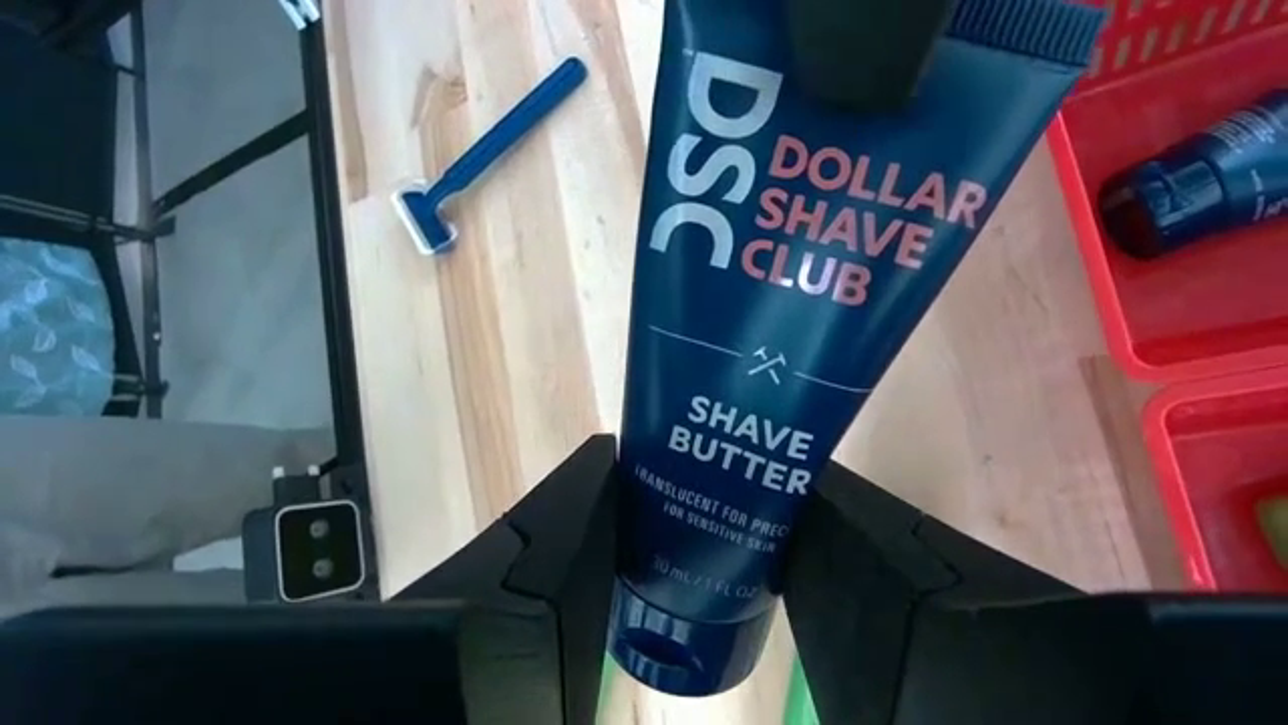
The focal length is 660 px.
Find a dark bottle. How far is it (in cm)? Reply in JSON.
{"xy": [1208, 184], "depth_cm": 18.0}
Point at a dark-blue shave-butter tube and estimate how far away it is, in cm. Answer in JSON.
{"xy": [795, 303], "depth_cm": 7.4}
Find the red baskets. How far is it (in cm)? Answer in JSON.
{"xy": [1188, 264], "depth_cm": 19.9}
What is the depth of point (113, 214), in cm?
203.1
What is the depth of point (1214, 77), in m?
0.20
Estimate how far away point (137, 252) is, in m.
2.03
